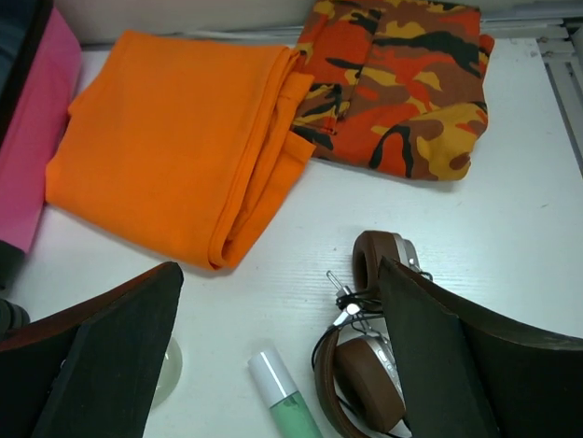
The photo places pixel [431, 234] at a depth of 15.9 inches.
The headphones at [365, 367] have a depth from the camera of 11.3 inches.
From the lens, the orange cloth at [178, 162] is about 17.0 inches away.
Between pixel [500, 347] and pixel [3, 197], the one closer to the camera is pixel [500, 347].
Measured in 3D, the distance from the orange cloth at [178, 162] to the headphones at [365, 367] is 11.8 inches.
